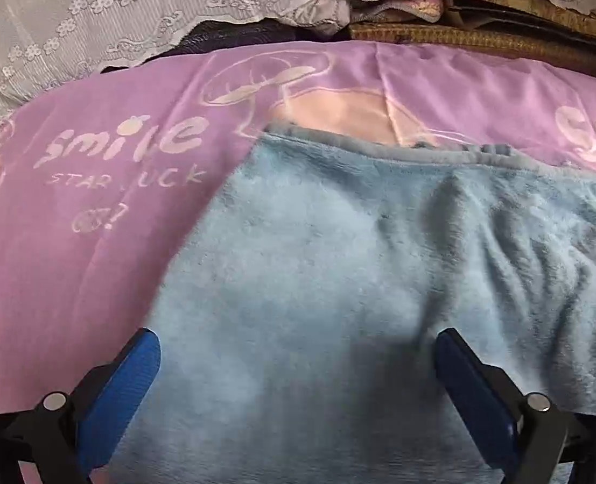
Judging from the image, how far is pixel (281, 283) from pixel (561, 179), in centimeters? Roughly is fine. Roughly 18 cm.
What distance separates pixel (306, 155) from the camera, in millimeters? Around 175 mm.
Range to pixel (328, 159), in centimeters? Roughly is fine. 17 cm.
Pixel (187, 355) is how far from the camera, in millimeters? Somewhere near 120 mm.
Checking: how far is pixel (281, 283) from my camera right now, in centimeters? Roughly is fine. About 14 cm from the camera.
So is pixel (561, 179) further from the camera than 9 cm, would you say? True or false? True
